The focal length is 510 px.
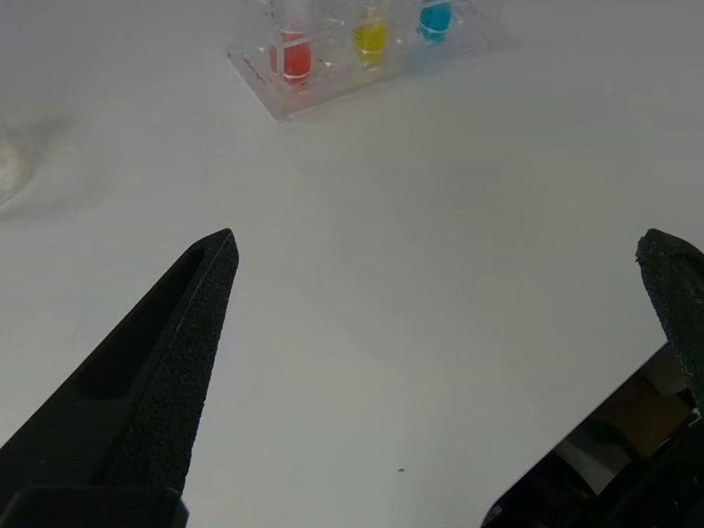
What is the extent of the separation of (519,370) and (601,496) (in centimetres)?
8.8

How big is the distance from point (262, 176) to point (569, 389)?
0.26 meters

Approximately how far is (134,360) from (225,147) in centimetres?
32.3

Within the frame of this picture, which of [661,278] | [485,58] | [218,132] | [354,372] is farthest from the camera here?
[485,58]

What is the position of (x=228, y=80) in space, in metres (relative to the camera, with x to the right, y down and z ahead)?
(-0.098, -0.147, 0.416)

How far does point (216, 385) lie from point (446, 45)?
1.209ft

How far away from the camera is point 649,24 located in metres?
0.55

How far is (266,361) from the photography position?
1.037 ft

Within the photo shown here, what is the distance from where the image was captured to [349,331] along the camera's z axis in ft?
1.09

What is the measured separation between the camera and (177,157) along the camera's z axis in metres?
0.38

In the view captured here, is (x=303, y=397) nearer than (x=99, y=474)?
No

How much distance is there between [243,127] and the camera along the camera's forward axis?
398mm

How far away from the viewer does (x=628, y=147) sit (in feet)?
1.47

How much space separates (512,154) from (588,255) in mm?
107

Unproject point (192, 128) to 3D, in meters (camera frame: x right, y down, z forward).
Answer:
(-0.118, -0.101, 0.390)

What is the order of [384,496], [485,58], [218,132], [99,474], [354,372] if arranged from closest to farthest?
[99,474]
[384,496]
[354,372]
[218,132]
[485,58]

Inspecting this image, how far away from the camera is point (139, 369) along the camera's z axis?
0.273ft

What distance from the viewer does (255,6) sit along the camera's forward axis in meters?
0.46

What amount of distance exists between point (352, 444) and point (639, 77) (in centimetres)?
46.9

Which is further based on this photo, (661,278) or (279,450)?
(279,450)

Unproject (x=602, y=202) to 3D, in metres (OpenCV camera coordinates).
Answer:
(0.212, -0.052, 0.412)

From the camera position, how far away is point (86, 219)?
345mm
